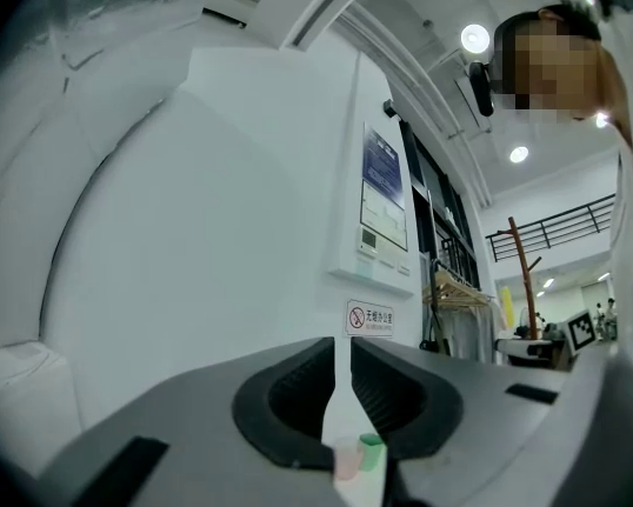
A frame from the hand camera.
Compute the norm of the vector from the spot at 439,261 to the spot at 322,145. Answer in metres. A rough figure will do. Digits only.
0.81
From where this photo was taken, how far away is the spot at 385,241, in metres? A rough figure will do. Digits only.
0.62
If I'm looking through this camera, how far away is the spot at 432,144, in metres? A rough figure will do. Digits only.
2.76
